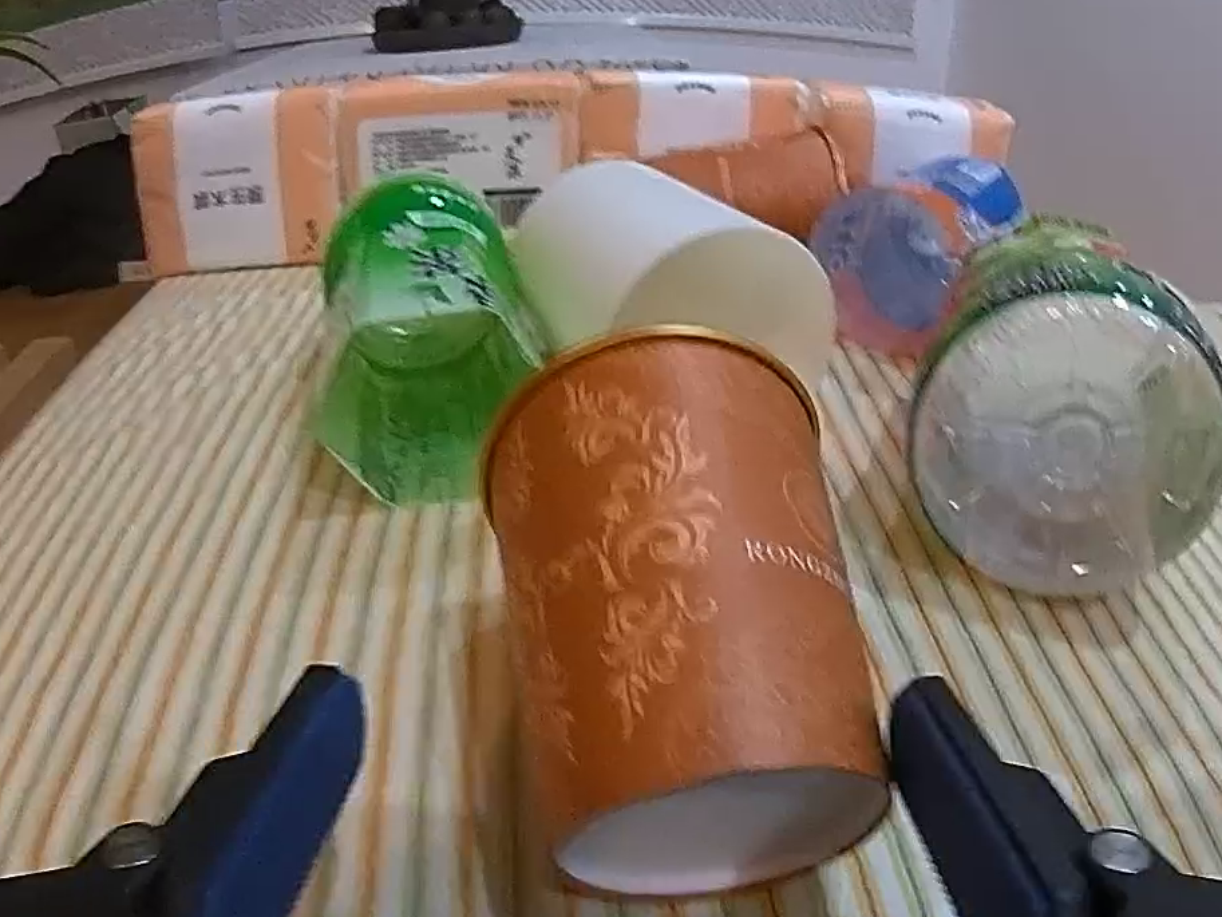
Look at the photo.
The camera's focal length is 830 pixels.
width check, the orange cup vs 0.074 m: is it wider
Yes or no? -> No
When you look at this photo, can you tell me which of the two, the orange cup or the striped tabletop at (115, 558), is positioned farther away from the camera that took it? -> striped tabletop
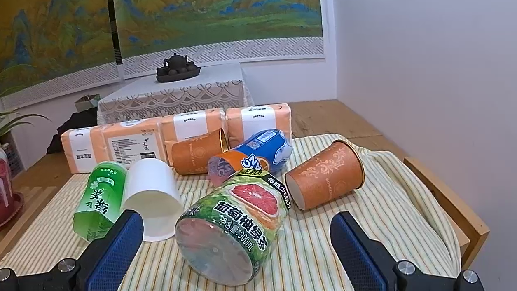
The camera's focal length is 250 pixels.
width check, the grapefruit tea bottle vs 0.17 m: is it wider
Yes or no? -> No
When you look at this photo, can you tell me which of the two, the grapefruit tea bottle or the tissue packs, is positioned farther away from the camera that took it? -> tissue packs
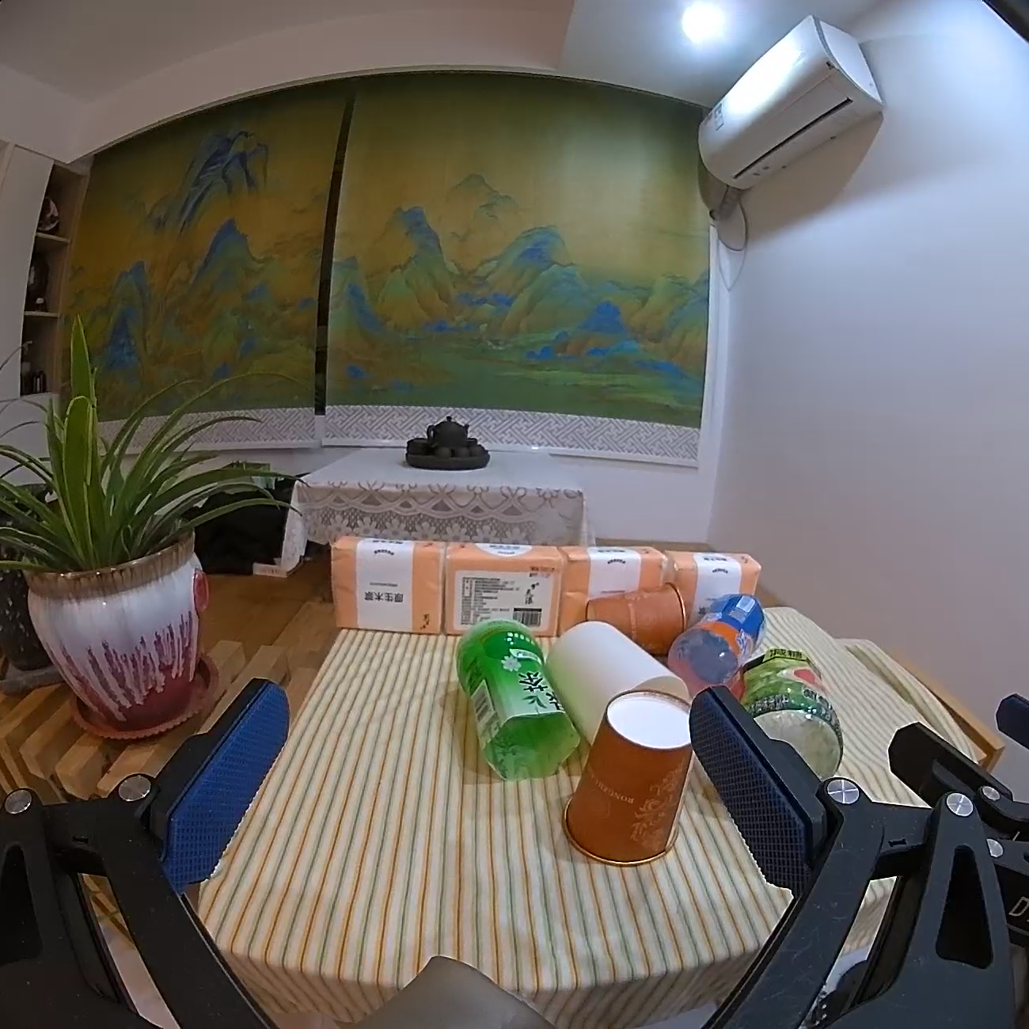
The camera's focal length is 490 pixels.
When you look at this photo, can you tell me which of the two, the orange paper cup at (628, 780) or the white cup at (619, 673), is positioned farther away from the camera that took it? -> white cup
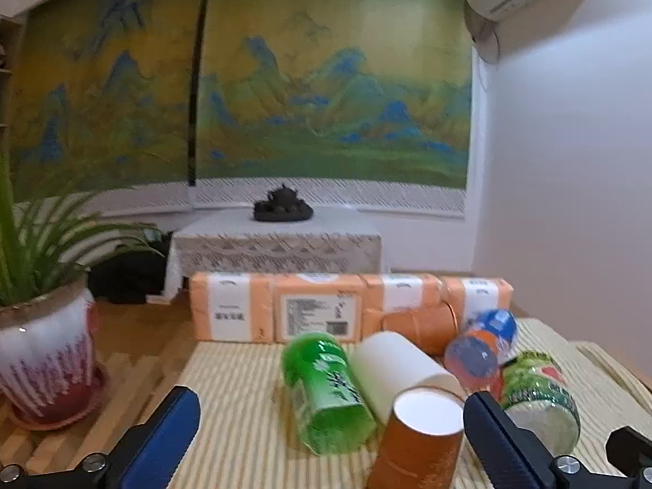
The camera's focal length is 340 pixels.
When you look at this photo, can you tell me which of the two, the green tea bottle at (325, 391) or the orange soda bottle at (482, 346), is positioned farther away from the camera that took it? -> orange soda bottle
